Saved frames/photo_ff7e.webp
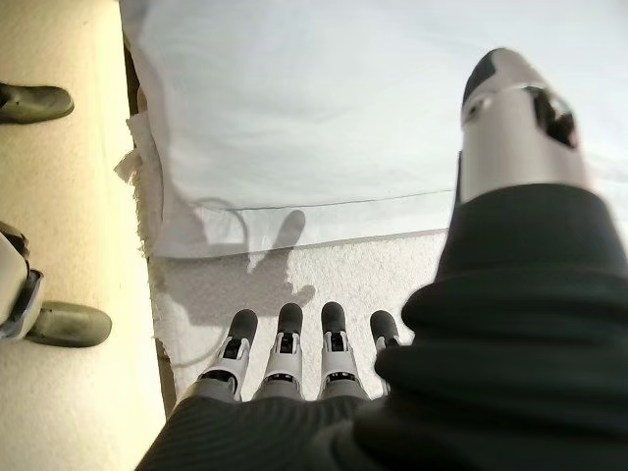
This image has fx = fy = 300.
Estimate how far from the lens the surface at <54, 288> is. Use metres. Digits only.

0.441

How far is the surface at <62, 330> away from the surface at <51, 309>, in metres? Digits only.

0.033

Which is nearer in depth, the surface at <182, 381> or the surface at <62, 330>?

surface at <182, 381>

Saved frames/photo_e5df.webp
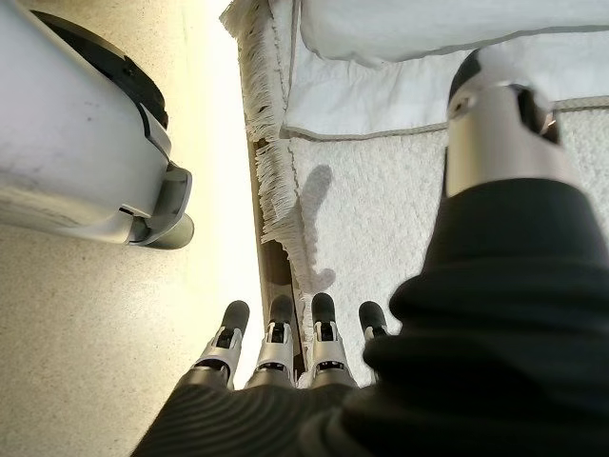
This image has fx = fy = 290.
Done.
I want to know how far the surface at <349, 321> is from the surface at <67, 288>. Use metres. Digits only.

0.363

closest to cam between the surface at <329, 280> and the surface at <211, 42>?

surface at <329, 280>

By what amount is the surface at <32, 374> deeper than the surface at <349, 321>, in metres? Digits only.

0.126

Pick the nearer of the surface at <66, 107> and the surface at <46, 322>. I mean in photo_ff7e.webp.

surface at <46, 322>

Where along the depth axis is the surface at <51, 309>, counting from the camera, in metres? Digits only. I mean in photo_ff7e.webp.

0.428

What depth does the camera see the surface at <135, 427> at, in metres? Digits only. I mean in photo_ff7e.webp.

0.441

